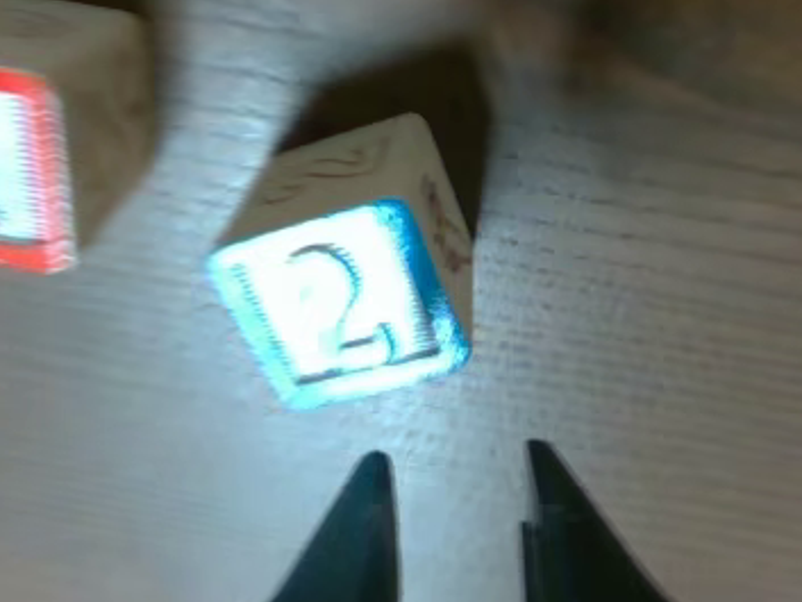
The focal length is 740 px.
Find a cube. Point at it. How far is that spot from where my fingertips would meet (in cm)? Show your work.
Where the fingertips would meet: at (436, 508), depth ≈ 9.5 cm
Cube: at (341, 255), depth ≈ 9.9 cm
Forward = object depth - fingertip depth = 9.9 - 9.5 = 0.4 cm
Right of the fingertips ≈ -1.3 cm
Down from the fingertips ≈ -3.2 cm
Straight-line distance = sqrt(forward^2 + right^2 + down^2) = sqrt(0.4^2 + (-1.3)^2 + (-3.2)^2) = 3.5 cm
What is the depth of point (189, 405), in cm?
15.5
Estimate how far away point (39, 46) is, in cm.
9.6
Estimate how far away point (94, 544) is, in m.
0.180
